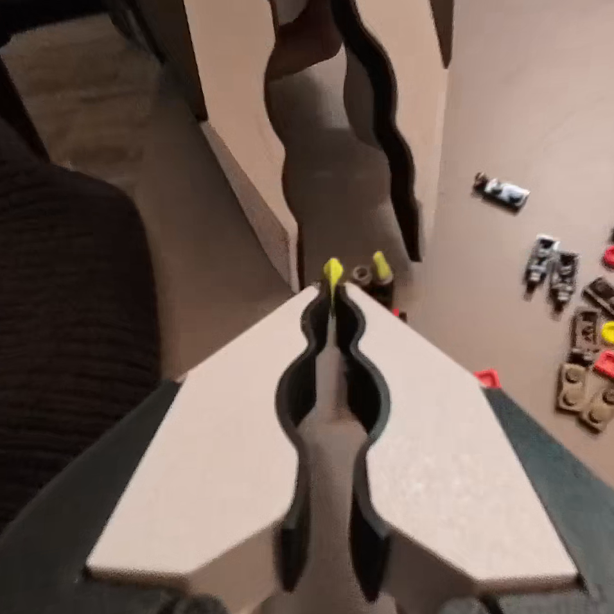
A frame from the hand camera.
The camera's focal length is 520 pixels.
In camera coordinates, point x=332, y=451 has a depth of 18 centimetres.
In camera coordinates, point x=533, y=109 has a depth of 23 centimetres.
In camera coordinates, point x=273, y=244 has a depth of 18 centimetres.
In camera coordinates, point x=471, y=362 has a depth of 18 centimetres.
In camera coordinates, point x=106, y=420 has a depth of 18 centimetres.
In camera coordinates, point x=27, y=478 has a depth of 16 centimetres.
